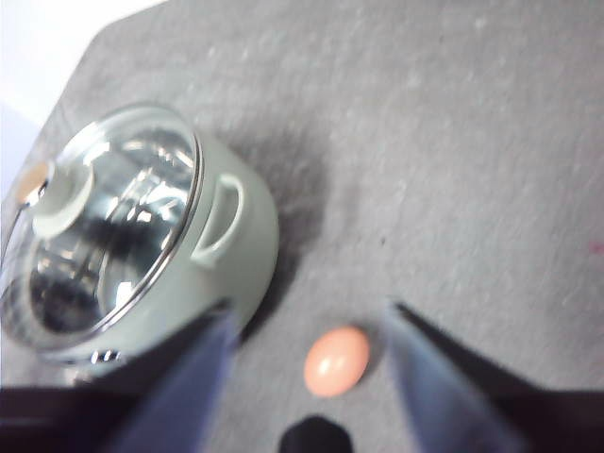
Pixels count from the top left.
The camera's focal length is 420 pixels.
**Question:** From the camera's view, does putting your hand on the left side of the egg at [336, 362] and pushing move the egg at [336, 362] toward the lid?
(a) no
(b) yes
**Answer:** a

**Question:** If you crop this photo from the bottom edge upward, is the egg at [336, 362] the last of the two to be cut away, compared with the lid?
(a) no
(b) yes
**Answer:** a

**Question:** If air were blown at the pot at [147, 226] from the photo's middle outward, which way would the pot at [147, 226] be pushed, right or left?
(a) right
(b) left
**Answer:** b

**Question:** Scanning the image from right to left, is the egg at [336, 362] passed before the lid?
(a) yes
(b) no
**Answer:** a

